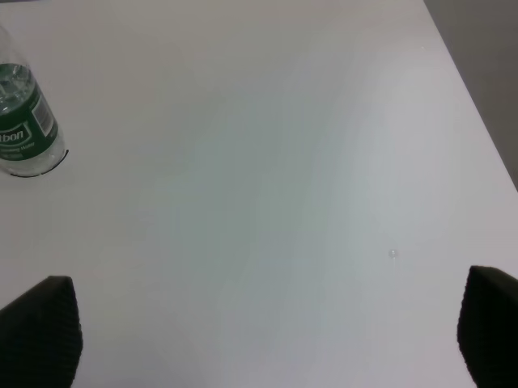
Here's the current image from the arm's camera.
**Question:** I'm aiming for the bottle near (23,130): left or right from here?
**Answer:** Left, judging by the image.

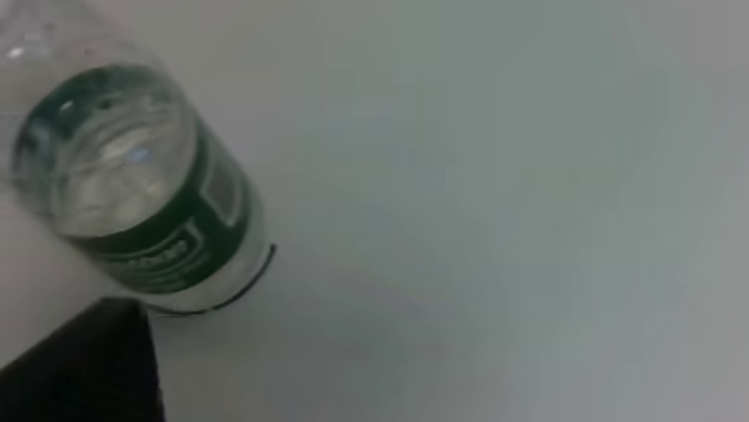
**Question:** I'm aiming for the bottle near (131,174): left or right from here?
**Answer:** Left, judging by the image.

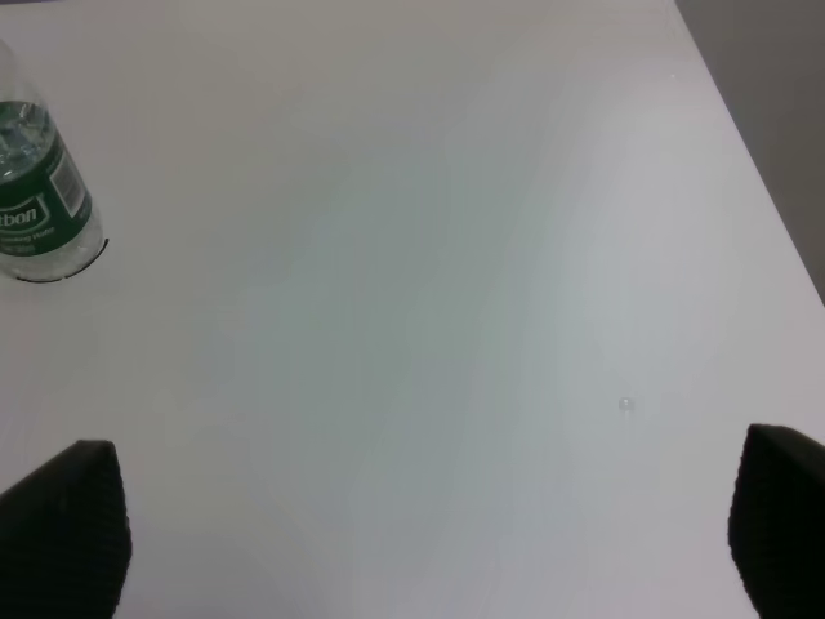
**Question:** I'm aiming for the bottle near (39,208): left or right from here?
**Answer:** Left, judging by the image.

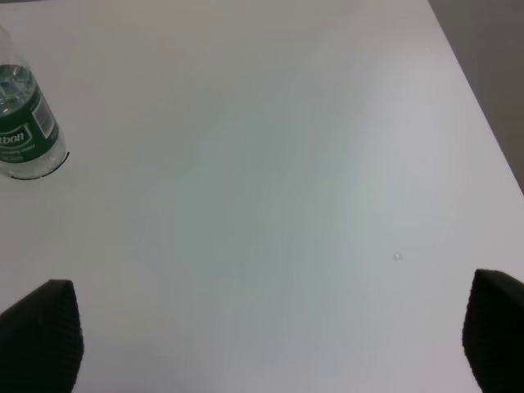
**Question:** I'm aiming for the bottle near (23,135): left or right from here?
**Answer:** Left, judging by the image.

